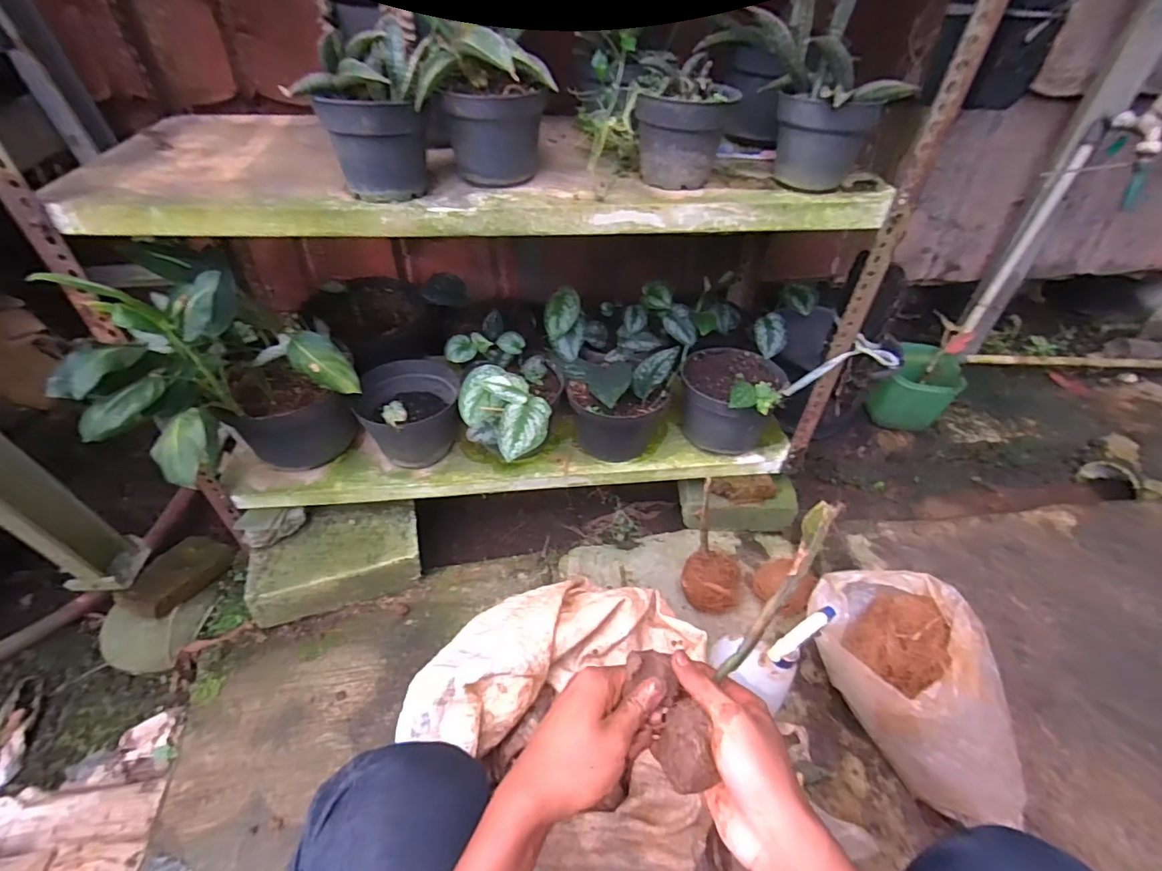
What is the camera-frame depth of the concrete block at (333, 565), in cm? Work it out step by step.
Edges: (245, 583), (418, 535)
Actual size parallel to the image plane ≈ 31.1 cm
Size in the image = √((418 − 245)² + (583 − 535)²) = 180 px
Focal length ≈ 530 px
Depth = focal length × actual size ÷ size in the image = 530 × 31.1 ÷ 180 = 91.6 cm
